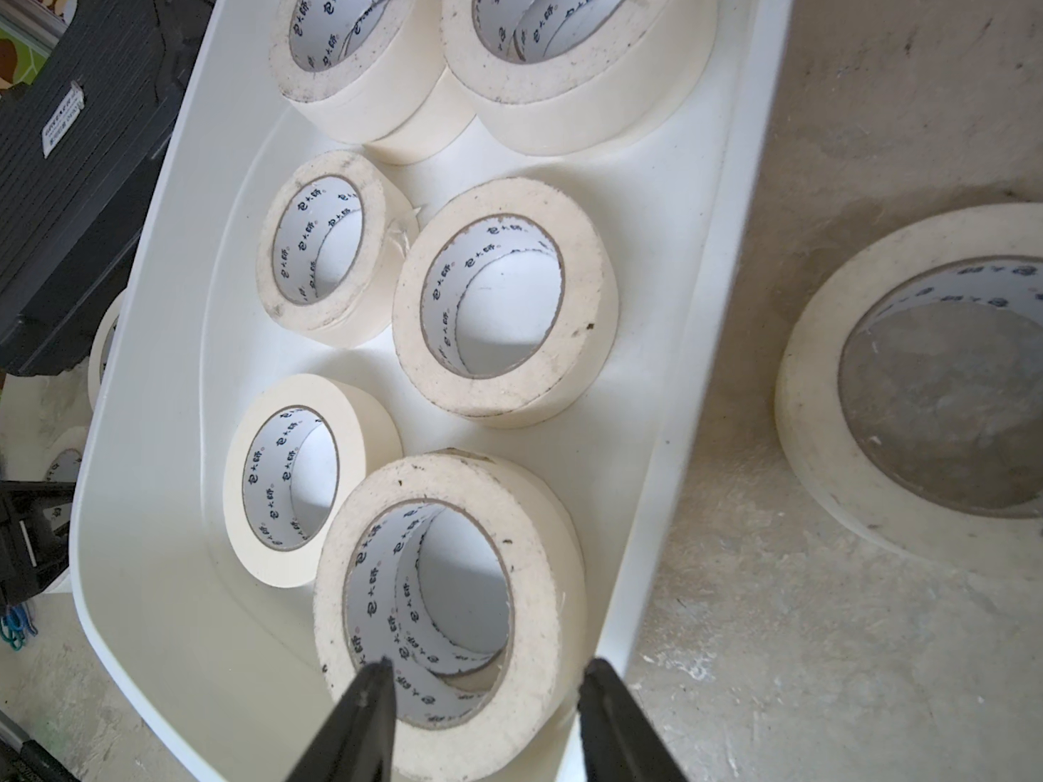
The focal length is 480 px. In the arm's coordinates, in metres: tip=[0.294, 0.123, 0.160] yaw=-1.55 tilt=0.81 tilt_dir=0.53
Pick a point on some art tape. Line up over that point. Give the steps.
Art tape: pixel (1008, 251)
Where the gripper would land: (627, 597)
Offset right in the picture ≈ 0.136 m
Offset up in the picture ≈ 0.113 m
Picture right, in the arm's axes = (cos(yaw), sin(yaw)) = (cos(-1.55), sin(-1.55)) = (0.021, -1.000)
Picture up, in the arm's axes = (-sin(yaw), cos(yaw)) = (1.000, 0.021)
Move = offset right · picture right + offset up · picture up = 0.136 · (0.021, -1.000) + 0.113 · (1.000, 0.021) = (0.116, -0.134) m
New position = tip + move = (0.294, 0.123) + (0.116, -0.134) = (0.410, -0.011) m
Length of the move = √(0.116² + (-0.134)²) = 0.177 m
Already lined up (within 0.02 m)? 0.177 ≥ 0.02, so no
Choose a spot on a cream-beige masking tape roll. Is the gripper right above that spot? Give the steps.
Cream-beige masking tape roll: pixel (462, 731)
Where the gripper would land: (627, 597)
Offset right in the picture ≈ -0.047 m
Offset up in the picture ≈ -0.038 m
Picture right, in the arm's axes = (cos(yaw), sin(yaw)) = (cos(-1.55), sin(-1.55)) = (0.021, -1.000)
Picture up, in the arm's axes = (-sin(yaw), cos(yaw)) = (1.000, 0.021)
Move = offset right · picture right + offset up · picture up = -0.047 · (0.021, -1.000) + (-0.038) · (1.000, 0.021) = (-0.039, 0.046) m
New position = tip + move = (0.294, 0.123) + (-0.039, 0.046) = (0.255, 0.169) m
Length of the move = √((-0.039)² + 0.046²) = 0.060 m
Lined up (within 0.02 m)? 0.060 ≥ 0.02, so no
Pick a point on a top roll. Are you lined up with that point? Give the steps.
Top roll: pixel (576, 67)
Where the gripper would land: (627, 597)
Offset right in the picture ≈ 0.007 m (measured in the arm's xy plane; from this camera angle, the point appears left of the landing spot)
Offset up in the picture ≈ 0.203 m
Picture right, in the arm's axes = (cos(yaw), sin(yaw)) = (cos(-1.55), sin(-1.55)) = (0.021, -1.000)
Picture up, in the arm's axes = (-sin(yaw), cos(yaw)) = (1.000, 0.021)
Move = offset right · picture right + offset up · picture up = 0.007 · (0.021, -1.000) + 0.203 · (1.000, 0.021) = (0.203, -0.003) m
New position = tip + move = (0.294, 0.123) + (0.203, -0.003) = (0.497, 0.120) m
Length of the move = √(0.203² + (-0.003)²) = 0.203 m
Lined up (within 0.02 m)? 0.203 ≥ 0.02, so no
